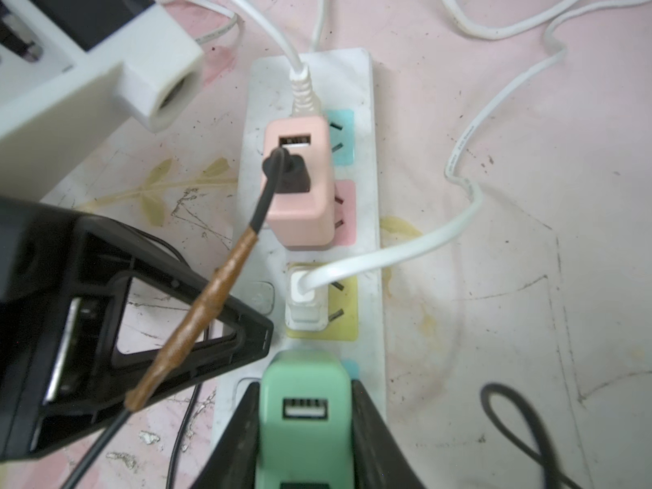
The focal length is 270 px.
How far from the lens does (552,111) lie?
186 mm

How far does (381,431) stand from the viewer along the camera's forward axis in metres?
0.07

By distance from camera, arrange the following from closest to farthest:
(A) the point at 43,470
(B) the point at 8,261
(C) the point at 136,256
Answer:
(B) the point at 8,261 < (C) the point at 136,256 < (A) the point at 43,470

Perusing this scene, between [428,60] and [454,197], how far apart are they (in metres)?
0.10

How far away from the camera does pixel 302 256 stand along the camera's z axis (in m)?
0.14

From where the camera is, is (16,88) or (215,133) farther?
(215,133)

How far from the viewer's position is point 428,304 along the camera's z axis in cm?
15.8

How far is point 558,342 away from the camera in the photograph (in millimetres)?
152

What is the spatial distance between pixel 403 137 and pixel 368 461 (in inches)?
6.68

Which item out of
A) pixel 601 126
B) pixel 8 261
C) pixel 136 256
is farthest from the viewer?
pixel 601 126

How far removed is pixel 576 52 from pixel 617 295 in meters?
0.15

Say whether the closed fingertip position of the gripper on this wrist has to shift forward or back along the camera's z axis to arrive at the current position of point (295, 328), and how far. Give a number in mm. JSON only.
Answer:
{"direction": "forward", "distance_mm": 28}

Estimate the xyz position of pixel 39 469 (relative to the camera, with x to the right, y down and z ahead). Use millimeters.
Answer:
(-161, 118, 140)

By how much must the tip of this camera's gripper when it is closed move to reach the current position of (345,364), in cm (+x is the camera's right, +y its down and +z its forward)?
(1.6, 0.1, 3.0)

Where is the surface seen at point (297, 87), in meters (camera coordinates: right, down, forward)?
(-0.013, -0.067, 0.124)

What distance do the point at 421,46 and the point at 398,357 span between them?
0.20 metres

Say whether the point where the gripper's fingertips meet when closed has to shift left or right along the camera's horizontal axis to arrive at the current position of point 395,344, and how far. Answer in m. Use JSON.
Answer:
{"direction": "right", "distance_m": 0.045}

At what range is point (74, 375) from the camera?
7.5 centimetres

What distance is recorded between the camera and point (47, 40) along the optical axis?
78 millimetres

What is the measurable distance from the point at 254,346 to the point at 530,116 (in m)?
0.21

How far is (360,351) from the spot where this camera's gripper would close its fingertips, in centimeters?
3.9

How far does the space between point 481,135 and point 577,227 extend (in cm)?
7.2

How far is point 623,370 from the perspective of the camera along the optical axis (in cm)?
14.7

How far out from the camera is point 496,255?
0.16m

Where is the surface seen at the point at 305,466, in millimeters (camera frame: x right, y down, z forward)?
(-6, 56, 75)

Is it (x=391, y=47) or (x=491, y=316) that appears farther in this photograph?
(x=391, y=47)

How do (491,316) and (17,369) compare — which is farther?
(491,316)
